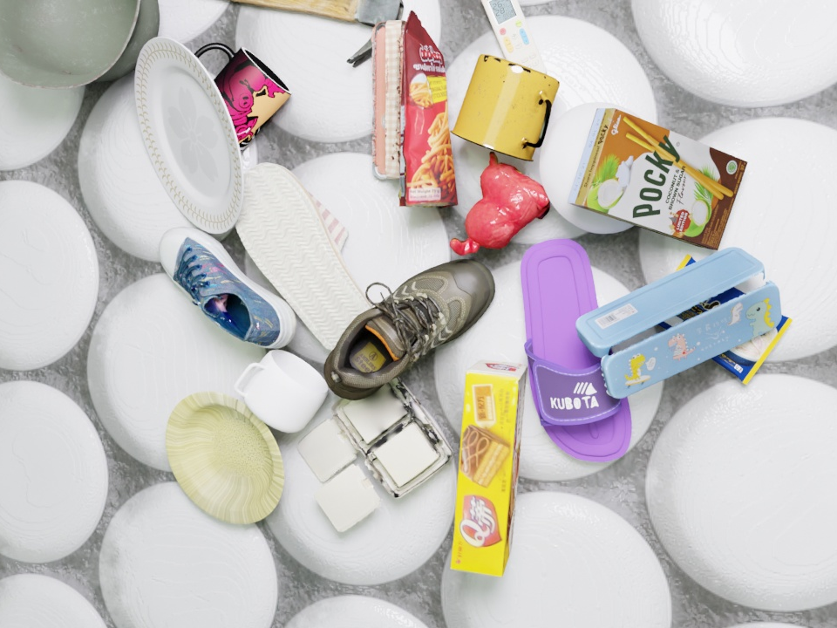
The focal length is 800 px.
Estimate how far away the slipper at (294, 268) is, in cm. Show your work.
Opposite edges: (245, 173), (361, 313)
Physical size parallel to the image plane: about 22.9 cm
Size in pixels = sqrt((361 - 245)^2 + (313 - 173)^2) = 182 px
Depth = focal length * physical size / size in pixels = 800 * 22.9 / 182 = 100.7 cm
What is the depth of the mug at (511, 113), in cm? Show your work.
Opposite edges: (522, 66), (491, 150)
Physical size parallel to the image plane: about 10.0 cm
Size in pixels = sqrt((522 - 491)^2 + (150 - 66)^2) = 90 px
Depth = focal length * physical size / size in pixels = 800 * 10.0 / 90 = 88.9 cm
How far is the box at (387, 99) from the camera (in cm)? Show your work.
Opposite edges: (388, 21), (385, 179)
Physical size parallel to the image plane: about 19.0 cm
Size in pixels = sqrt((388 - 385)^2 + (179 - 21)^2) = 158 px
Depth = focal length * physical size / size in pixels = 800 * 19.0 / 158 = 96.2 cm
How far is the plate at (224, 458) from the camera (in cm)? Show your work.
Opposite edges: (224, 394), (225, 523)
Physical size parallel to the image plane: about 16.8 cm
Size in pixels = sqrt((225 - 224)^2 + (523 - 394)^2) = 129 px
Depth = focal length * physical size / size in pixels = 800 * 16.8 / 129 = 104.2 cm
